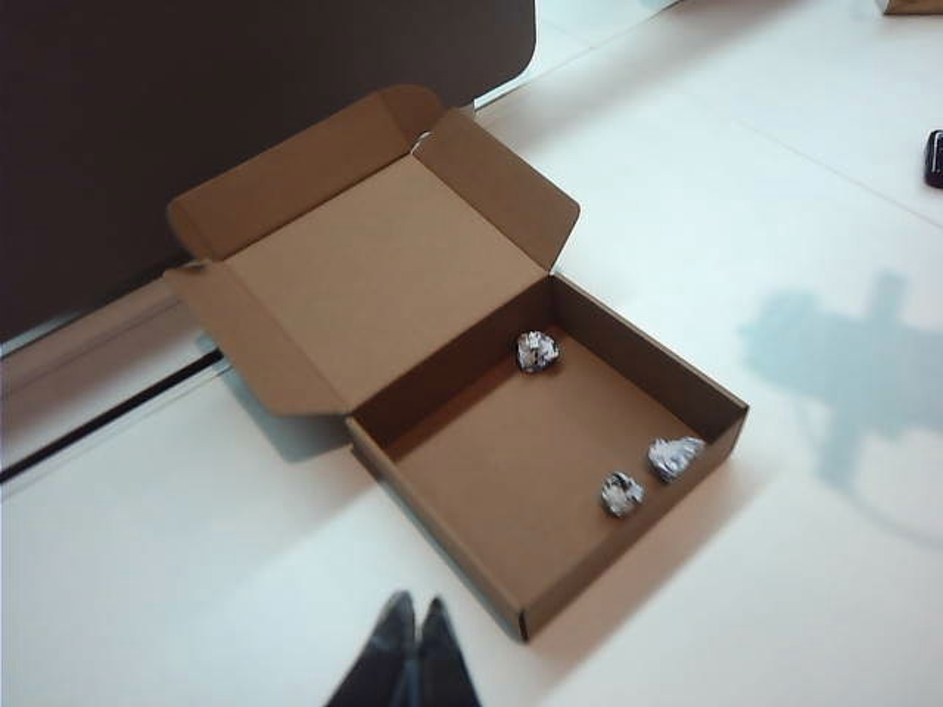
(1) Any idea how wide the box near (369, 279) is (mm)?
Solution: 238 millimeters.
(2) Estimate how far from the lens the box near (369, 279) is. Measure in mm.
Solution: 532 millimeters.
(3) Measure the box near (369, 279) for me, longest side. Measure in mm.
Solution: 416 millimeters.
